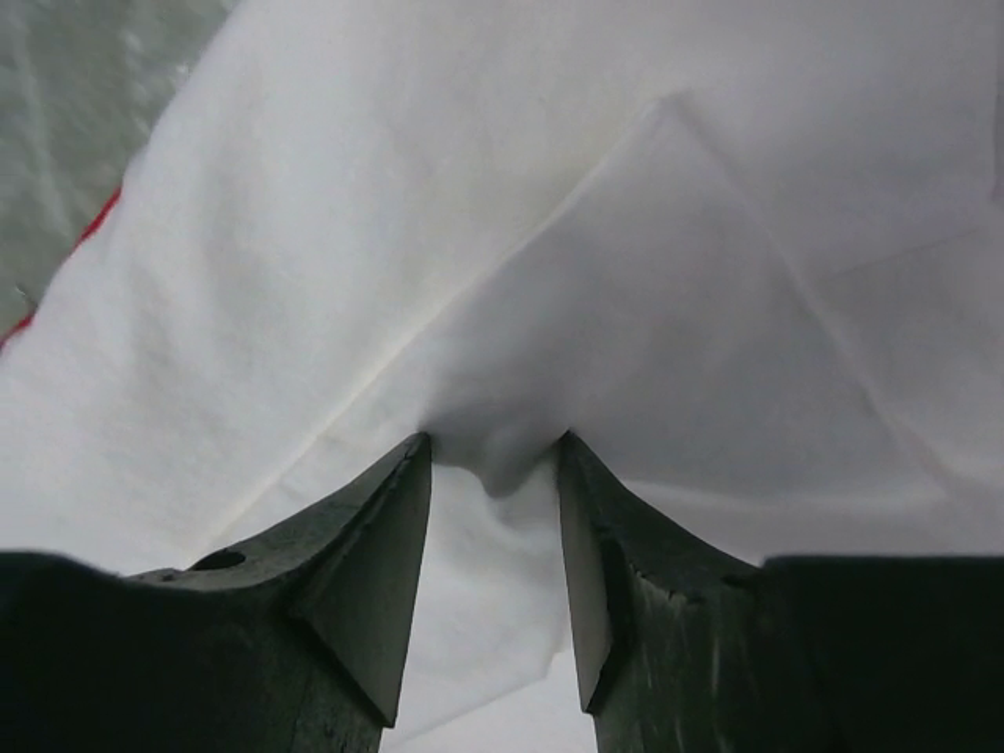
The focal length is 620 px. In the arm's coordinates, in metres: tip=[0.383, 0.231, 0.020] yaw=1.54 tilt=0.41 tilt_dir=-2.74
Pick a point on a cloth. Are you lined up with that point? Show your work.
Cloth: pixel (692, 234)
Going straight down, the gripper lands at: (492, 449)
Gap right in the image ≈ 0.040 m
Gap up in the image ≈ 0.054 m
Image right, in the arm's axes = (cos(yaw), sin(yaw)) = (cos(1.54), sin(1.54)) = (0.031, 1.000)
Image up, in the arm's axes = (-sin(yaw), cos(yaw)) = (-1.000, 0.031)
Move = gap right × image right + gap up × image up = 0.040 × (0.031, 1.000) + 0.054 × (-1.000, 0.031) = (-0.053, 0.042) m
New position = tip + move = (0.383, 0.231) + (-0.053, 0.042) = (0.330, 0.273) m
Distance to move = √((-0.053)² + 0.042²) = 0.068 m
Lined up (within 0.02 m)? 0.068 ≥ 0.02, so no
